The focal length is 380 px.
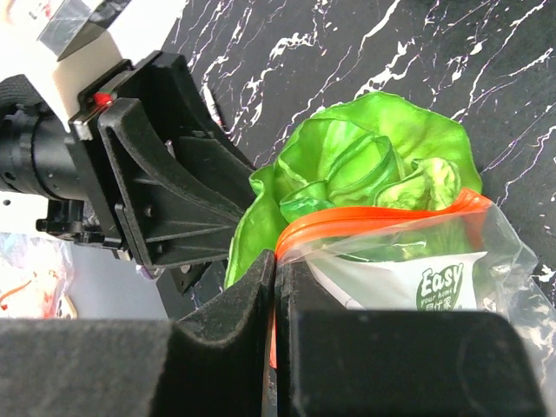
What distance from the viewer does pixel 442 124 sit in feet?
0.655

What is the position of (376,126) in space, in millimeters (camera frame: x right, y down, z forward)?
(54, -44, 202)

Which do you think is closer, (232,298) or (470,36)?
(232,298)

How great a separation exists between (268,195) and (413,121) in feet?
0.301

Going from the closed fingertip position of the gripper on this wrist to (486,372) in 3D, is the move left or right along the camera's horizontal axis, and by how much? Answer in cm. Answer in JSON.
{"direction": "right", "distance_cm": 1.7}

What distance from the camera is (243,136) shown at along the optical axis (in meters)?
0.436

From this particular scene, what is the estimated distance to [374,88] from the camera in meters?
0.322

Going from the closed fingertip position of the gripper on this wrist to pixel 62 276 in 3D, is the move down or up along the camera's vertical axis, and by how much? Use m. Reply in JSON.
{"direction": "down", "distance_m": 0.113}

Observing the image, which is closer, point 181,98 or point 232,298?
point 232,298

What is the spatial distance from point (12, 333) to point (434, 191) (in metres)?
0.165

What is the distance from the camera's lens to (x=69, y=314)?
707 millimetres

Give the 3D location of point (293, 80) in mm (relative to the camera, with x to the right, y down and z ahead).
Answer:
(16, -133, 392)

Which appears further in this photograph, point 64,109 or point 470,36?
point 470,36

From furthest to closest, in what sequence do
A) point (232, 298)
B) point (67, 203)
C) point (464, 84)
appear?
1. point (67, 203)
2. point (464, 84)
3. point (232, 298)

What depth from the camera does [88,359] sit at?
3.2 centimetres

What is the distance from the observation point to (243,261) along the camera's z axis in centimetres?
15.8

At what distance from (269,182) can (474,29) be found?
21.2 centimetres

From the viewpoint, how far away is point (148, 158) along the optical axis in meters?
0.182

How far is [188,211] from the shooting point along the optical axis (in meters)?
0.214

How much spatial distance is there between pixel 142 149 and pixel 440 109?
0.217 meters

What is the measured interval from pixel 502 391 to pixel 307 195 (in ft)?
0.470

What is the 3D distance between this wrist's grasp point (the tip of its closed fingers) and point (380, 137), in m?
0.080

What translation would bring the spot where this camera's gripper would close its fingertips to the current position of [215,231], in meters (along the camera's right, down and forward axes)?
(-0.036, -0.005, 0.071)

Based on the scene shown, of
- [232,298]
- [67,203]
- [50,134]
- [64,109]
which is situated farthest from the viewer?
[67,203]

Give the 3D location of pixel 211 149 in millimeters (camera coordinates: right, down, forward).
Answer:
(-40, -36, 235)

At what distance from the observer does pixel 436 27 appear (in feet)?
0.952

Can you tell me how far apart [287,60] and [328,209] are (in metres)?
0.303
